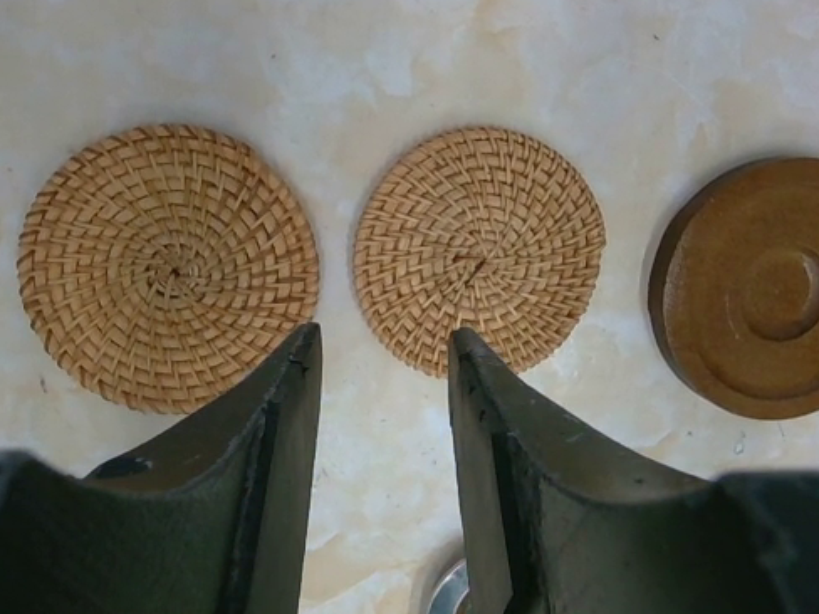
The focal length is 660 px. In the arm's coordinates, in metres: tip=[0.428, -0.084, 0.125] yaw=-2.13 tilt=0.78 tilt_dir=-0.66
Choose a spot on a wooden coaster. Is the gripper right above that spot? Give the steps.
Wooden coaster: pixel (781, 280)
Where the gripper would land: (361, 284)
Error right in the image ≈ 0.174 m
Error up in the image ≈ -0.002 m
Image right, in the arm's axes = (cos(yaw), sin(yaw)) = (cos(-2.13), sin(-2.13)) = (-0.531, -0.848)
Image up, in the arm's axes = (-sin(yaw), cos(yaw)) = (0.848, -0.531)
Move = error right · image right + error up · image up = 0.174 · (-0.531, -0.848) + (-0.002) · (0.848, -0.531) = (-0.094, -0.146) m
Goal = tip + move = (0.428, -0.084) + (-0.094, -0.146) = (0.334, -0.230) m
Length of the move = √((-0.094)² + (-0.146)²) = 0.174 m
Lined up (within 0.02 m)? 0.174 ≥ 0.02, so no
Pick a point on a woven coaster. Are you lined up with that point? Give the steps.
Woven coaster: pixel (168, 269)
Where the gripper would land: (361, 284)
Error right in the image ≈ -0.072 m
Error up in the image ≈ 0.007 m
Image right, in the arm's axes = (cos(yaw), sin(yaw)) = (cos(-2.13), sin(-2.13)) = (-0.531, -0.848)
Image up, in the arm's axes = (-sin(yaw), cos(yaw)) = (0.848, -0.531)
Move = error right · image right + error up · image up = -0.072 · (-0.531, -0.848) + 0.007 · (0.848, -0.531) = (0.044, 0.057) m
Goal = tip + move = (0.428, -0.084) + (0.044, 0.057) = (0.472, -0.027) m
Length of the move = √(0.044² + 0.057²) = 0.072 m
Lined up (within 0.02 m)? 0.072 ≥ 0.02, so no
